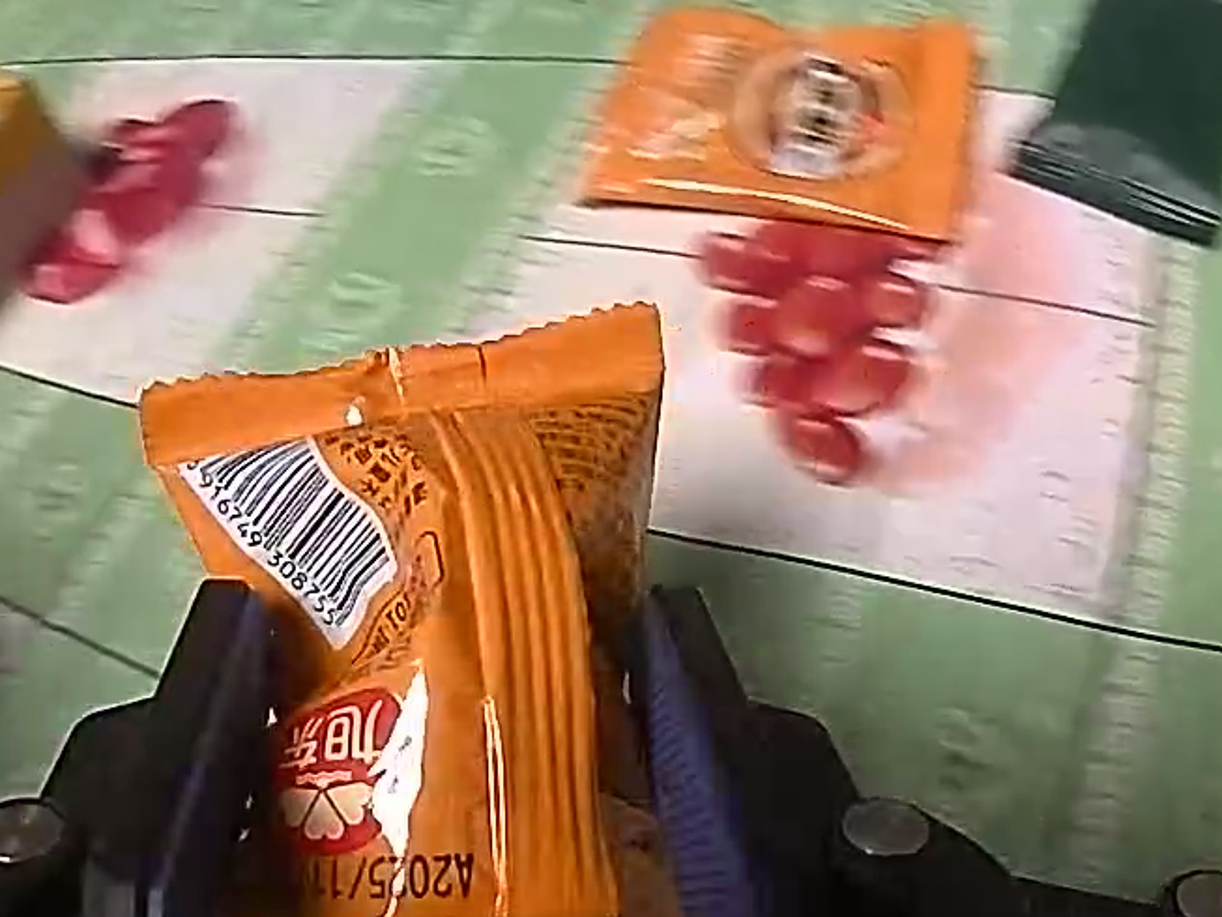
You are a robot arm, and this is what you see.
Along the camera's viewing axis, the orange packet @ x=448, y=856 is 90 mm out.
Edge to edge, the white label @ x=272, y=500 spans 12 mm.
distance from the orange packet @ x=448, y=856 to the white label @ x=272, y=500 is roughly 45 mm
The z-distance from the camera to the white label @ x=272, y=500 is 122 mm.
